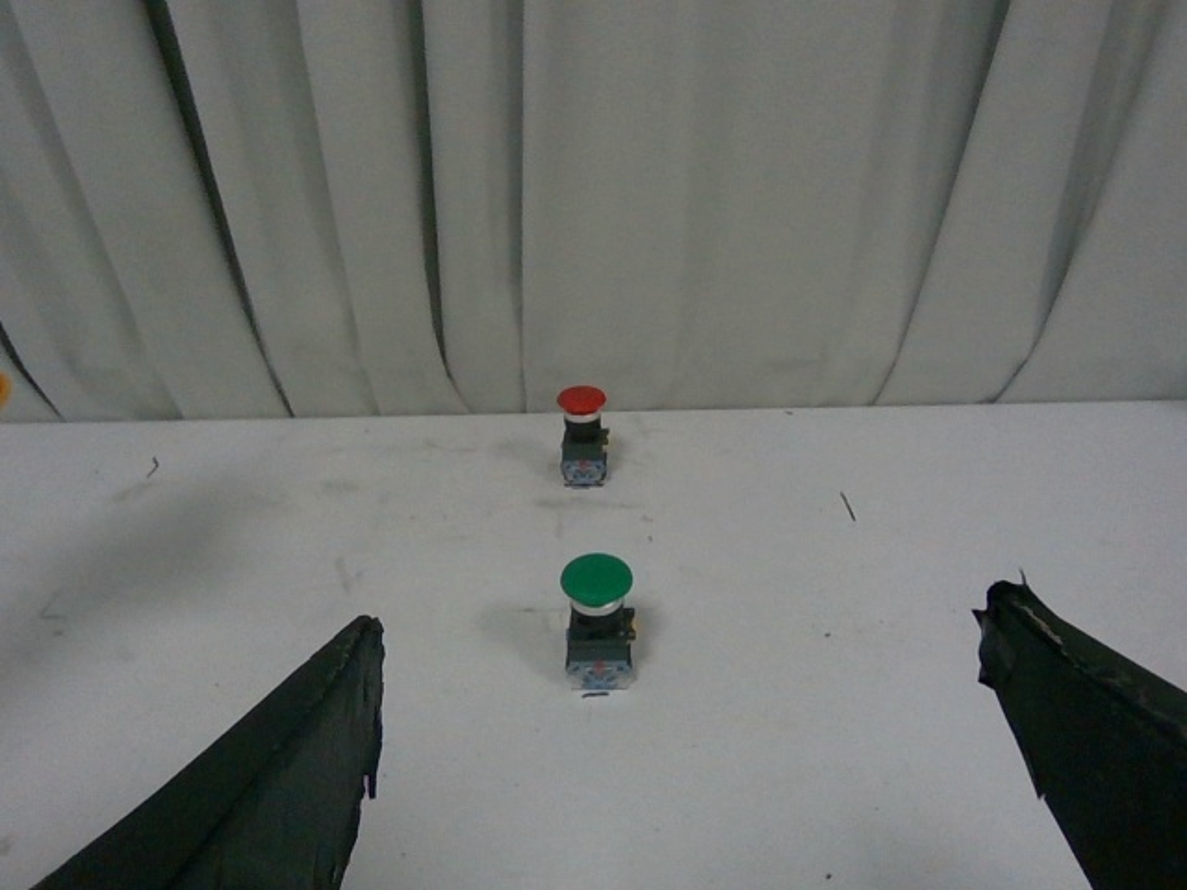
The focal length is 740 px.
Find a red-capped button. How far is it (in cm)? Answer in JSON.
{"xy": [579, 399], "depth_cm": 57.7}
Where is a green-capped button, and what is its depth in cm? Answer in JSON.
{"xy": [596, 579], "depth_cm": 39.1}
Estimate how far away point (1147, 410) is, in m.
0.69
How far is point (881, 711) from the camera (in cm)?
40.6
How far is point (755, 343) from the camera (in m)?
0.66
